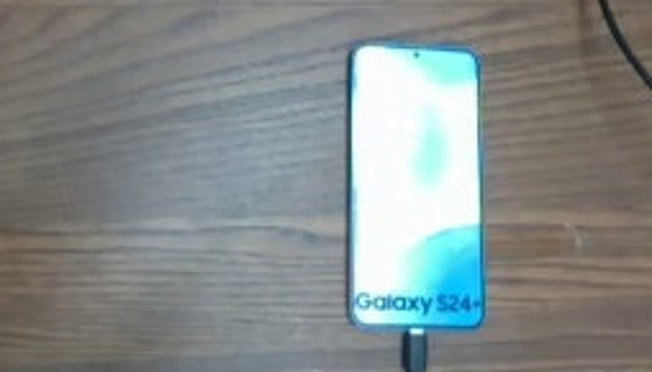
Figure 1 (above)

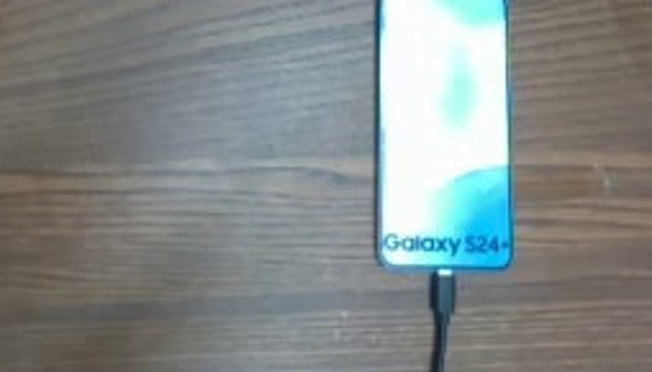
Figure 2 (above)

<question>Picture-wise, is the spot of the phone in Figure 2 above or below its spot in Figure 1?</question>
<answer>above</answer>
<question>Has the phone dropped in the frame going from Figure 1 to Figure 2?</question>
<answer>no</answer>
